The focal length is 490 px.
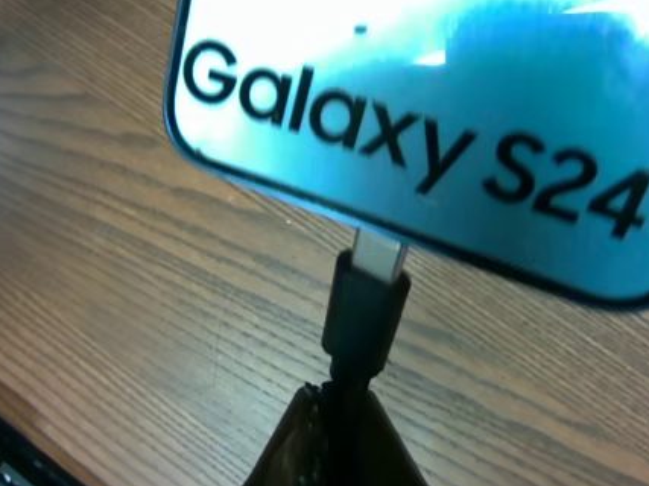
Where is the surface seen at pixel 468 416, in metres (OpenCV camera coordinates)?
(0.068, 0.082, 0.230)

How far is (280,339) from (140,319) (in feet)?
0.27

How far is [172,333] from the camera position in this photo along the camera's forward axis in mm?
271

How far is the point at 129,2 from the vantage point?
254mm

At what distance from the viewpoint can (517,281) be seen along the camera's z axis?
6.4 centimetres

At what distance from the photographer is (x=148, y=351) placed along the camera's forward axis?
278 mm

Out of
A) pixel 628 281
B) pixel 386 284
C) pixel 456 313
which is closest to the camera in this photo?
pixel 628 281

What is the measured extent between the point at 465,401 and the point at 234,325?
0.397ft

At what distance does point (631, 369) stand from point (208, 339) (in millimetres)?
203

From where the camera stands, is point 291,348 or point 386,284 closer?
point 386,284

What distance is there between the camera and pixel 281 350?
25.4 centimetres

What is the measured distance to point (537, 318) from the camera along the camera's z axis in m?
0.21

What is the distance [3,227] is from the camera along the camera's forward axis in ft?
0.97

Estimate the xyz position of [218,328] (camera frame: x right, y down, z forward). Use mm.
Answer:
(-55, 45, 263)

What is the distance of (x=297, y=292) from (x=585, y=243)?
195mm

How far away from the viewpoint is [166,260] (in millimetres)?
267

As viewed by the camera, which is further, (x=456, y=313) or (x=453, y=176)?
(x=456, y=313)

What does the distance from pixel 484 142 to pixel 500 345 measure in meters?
0.18

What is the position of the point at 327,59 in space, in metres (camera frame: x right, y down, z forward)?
(0.000, -0.024, 0.063)

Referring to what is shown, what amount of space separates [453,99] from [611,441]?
0.22 metres

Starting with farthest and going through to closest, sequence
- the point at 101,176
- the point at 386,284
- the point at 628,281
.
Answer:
the point at 101,176, the point at 386,284, the point at 628,281

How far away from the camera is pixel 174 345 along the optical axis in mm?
272

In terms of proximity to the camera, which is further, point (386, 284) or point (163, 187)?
point (163, 187)
